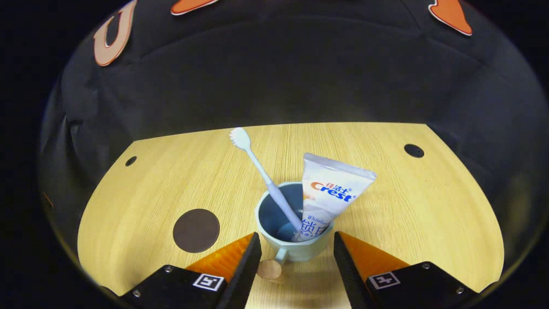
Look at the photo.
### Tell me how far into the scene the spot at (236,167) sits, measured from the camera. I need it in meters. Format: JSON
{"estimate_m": 0.329}

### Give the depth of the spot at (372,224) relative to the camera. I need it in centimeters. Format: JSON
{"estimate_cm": 19.8}

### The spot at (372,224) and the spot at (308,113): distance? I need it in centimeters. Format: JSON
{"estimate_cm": 29.8}

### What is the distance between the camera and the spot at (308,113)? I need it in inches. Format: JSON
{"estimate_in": 15.4}

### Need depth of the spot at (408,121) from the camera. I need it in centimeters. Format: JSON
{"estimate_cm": 35.8}

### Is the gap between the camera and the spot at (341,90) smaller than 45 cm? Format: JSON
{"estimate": true}

